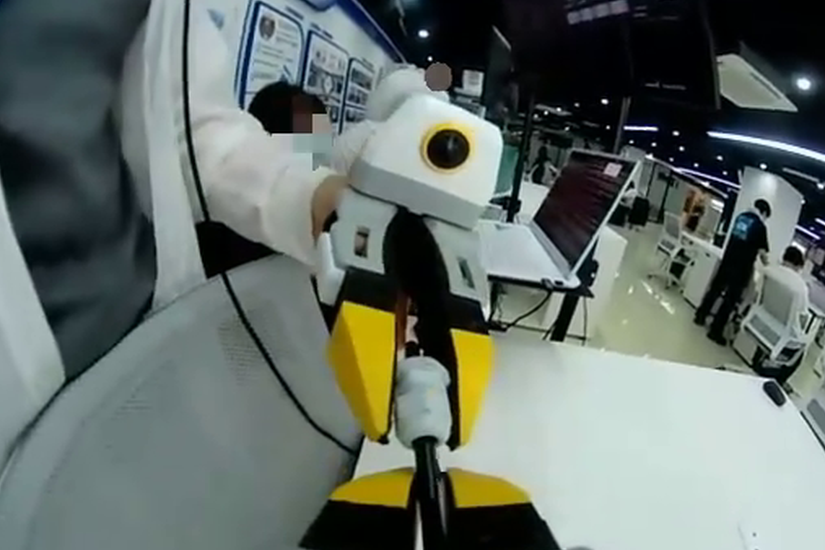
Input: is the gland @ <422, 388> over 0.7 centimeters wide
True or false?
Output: true
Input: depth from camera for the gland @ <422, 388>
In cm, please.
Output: 11.2 centimeters
